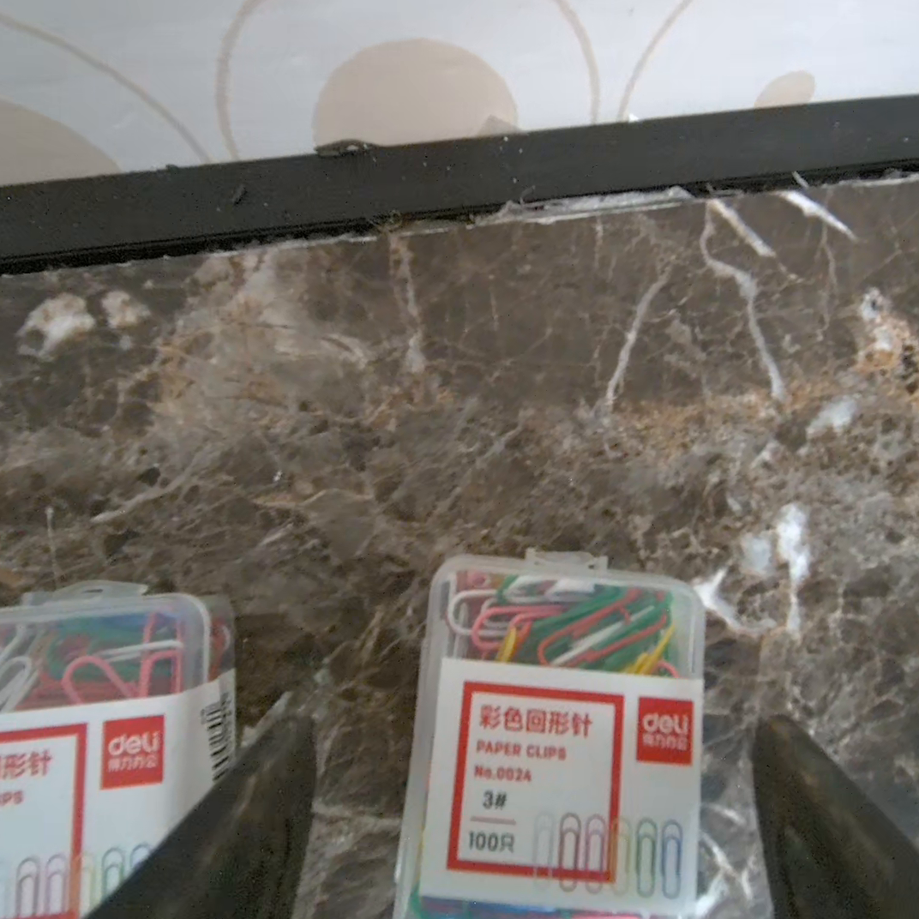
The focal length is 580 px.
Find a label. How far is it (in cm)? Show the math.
Position in the image: (568, 754)
Edges: (429, 776), (698, 800)
Apparent size = sqrt((698 - 429)^2 + (800 - 776)^2) = 270 px
Real size: about 4.6 cm
Distance = focal length * real size / apparent size = 580 * 4.6 / 270 = 9.9 cm
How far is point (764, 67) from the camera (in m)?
0.165
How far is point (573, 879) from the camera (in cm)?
9.5
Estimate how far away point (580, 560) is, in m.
0.131
